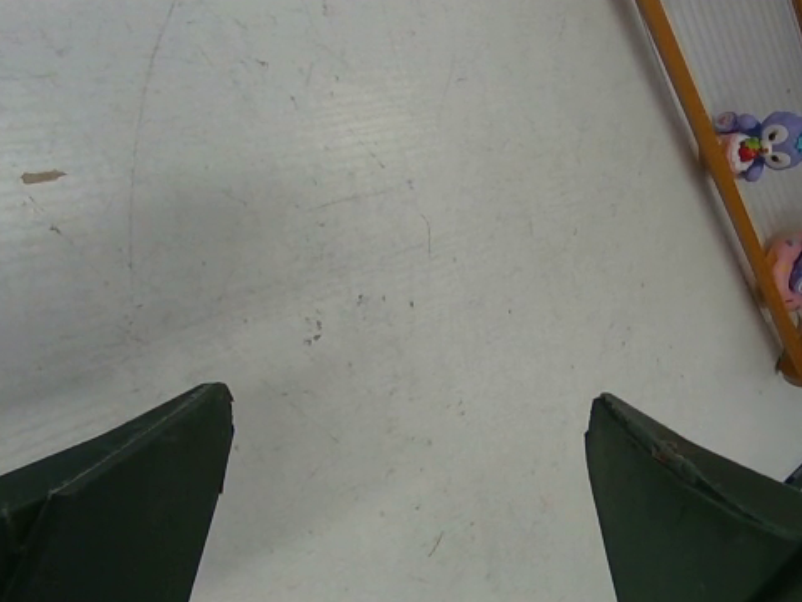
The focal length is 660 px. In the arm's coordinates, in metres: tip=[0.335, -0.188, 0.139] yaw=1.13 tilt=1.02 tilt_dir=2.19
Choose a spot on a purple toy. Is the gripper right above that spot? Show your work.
Purple toy: at (777, 142)
Going straight down, the gripper lands at: (213, 361)
Gap right in the picture ≈ 0.343 m
Gap up in the picture ≈ 0.125 m
Picture right, in the arm's axes = (cos(yaw), sin(yaw)) = (cos(1.13), sin(1.13)) = (0.427, 0.904)
Picture up, in the arm's axes = (-sin(yaw), cos(yaw)) = (-0.904, 0.427)
Move = gap right × picture right + gap up × picture up = 0.343 × (0.427, 0.904) + 0.125 × (-0.904, 0.427) = (0.033, 0.363) m
Goal = tip + move = (0.335, -0.188) + (0.033, 0.363) = (0.368, 0.175) m
Length of the move = √(0.033² + 0.363²) = 0.364 m
Lined up (within 0.02 m)? 0.364 ≥ 0.02, so no
